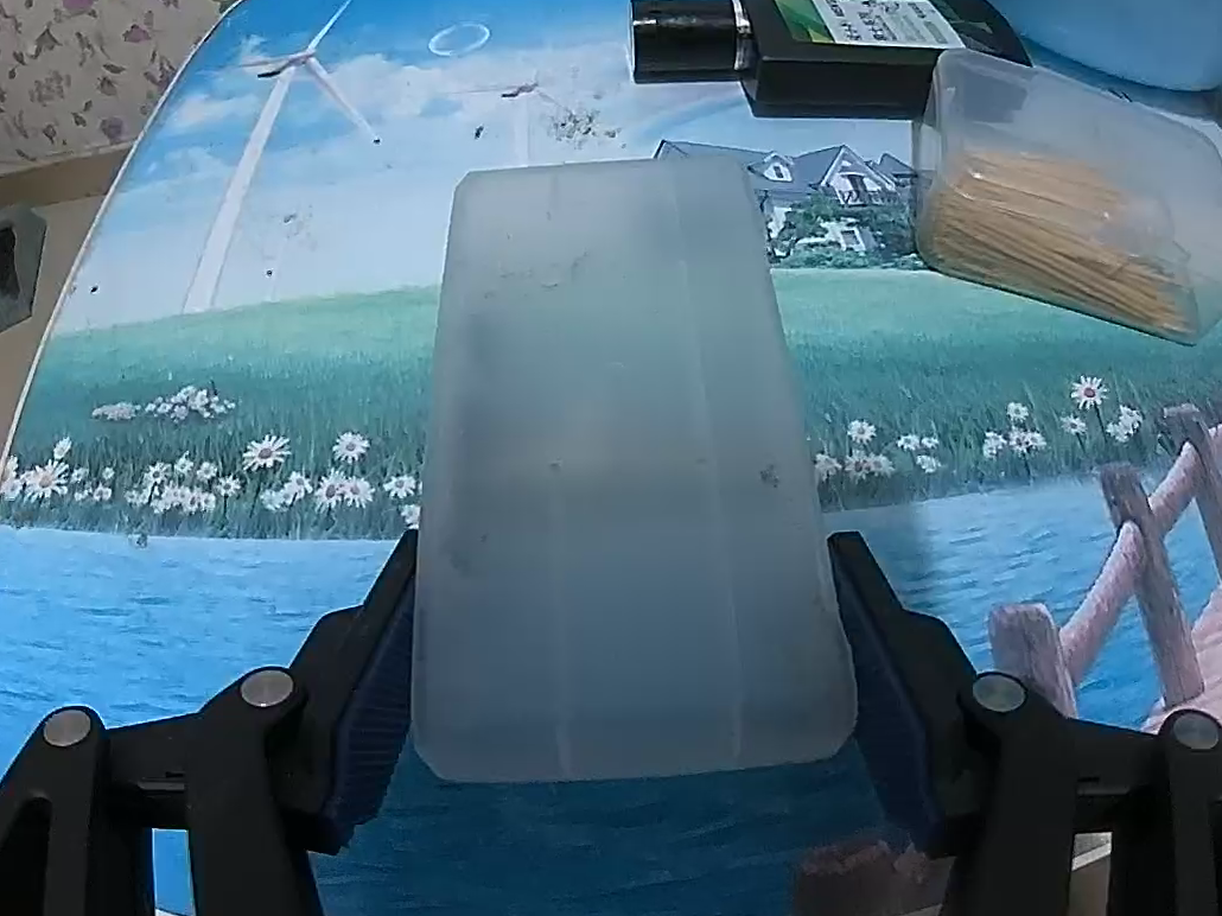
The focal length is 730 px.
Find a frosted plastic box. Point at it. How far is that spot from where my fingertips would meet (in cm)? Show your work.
Where the fingertips would meet: at (625, 545), depth ≈ 13.1 cm
Frosted plastic box: at (624, 577), depth ≈ 9.7 cm
Forward = object depth − fingertip depth = 9.7 − 13.1 = -3.4 cm
Right of the fingertips ≈ 0.0 cm
Down from the fingertips ≈ -0.4 cm
Distance = √(forward² + right² + down²) = √((-3.4)² + 0.0² + (-0.4)²) = 3.4 cm
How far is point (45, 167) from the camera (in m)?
0.94
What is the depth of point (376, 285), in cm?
16.7
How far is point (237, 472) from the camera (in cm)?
13.9
